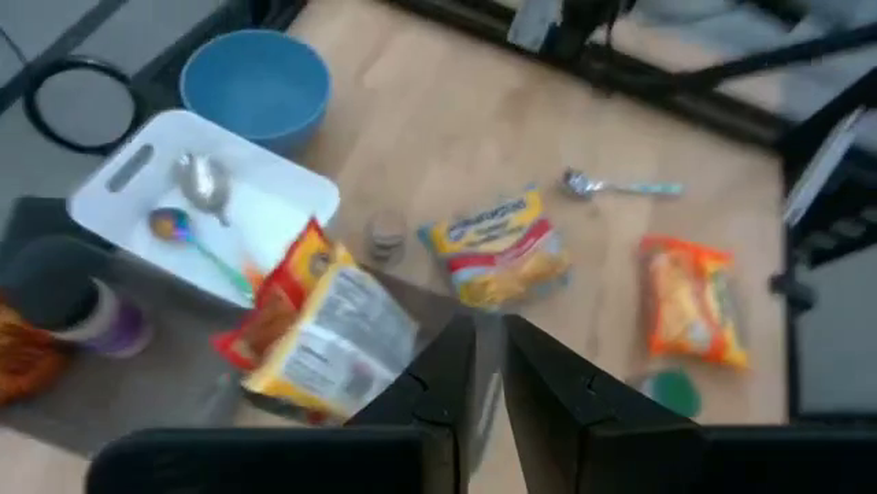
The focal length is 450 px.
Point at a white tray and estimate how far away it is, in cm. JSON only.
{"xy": [281, 192], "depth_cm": 46.9}
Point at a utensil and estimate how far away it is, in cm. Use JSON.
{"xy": [169, 218], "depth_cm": 44.0}
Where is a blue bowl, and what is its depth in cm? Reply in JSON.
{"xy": [254, 77], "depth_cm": 51.2}
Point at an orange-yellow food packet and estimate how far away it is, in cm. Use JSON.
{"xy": [692, 321], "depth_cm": 46.4}
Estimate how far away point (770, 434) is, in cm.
3.5
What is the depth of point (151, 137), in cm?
42.1
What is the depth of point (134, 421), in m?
0.38
